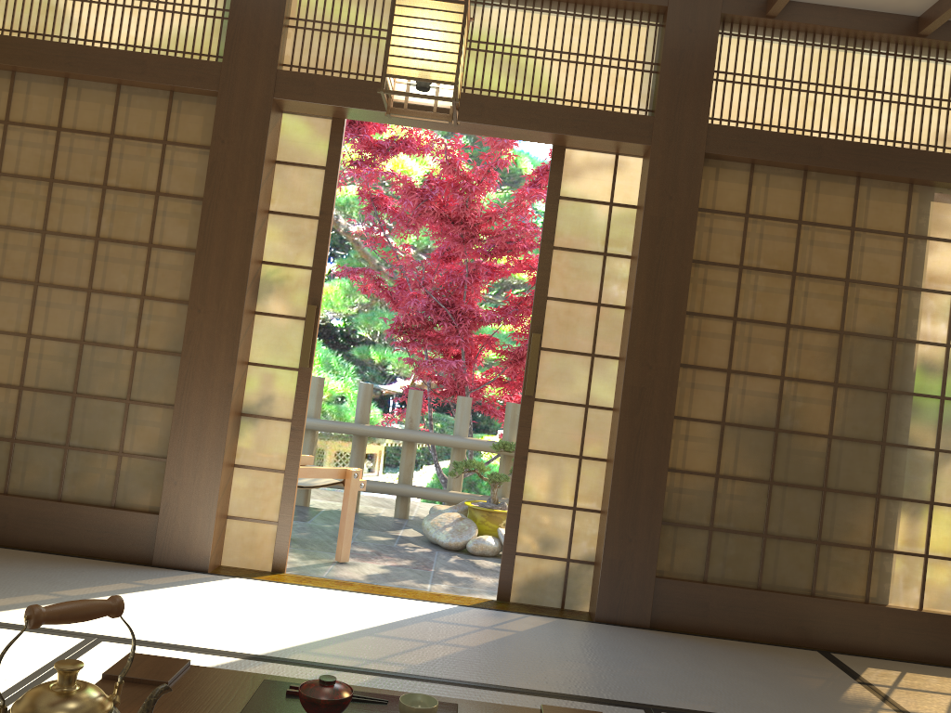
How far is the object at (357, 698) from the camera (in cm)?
162.8
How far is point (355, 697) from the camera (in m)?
1.642
